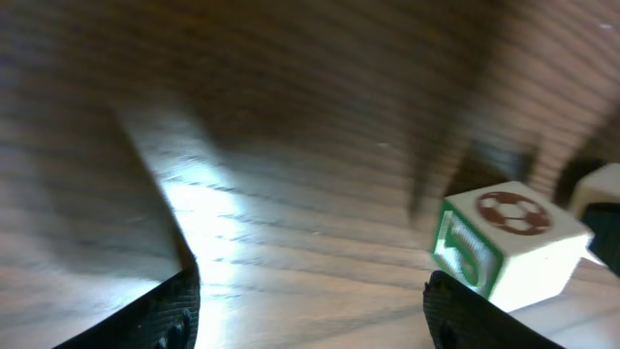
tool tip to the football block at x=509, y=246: 2.3 inches
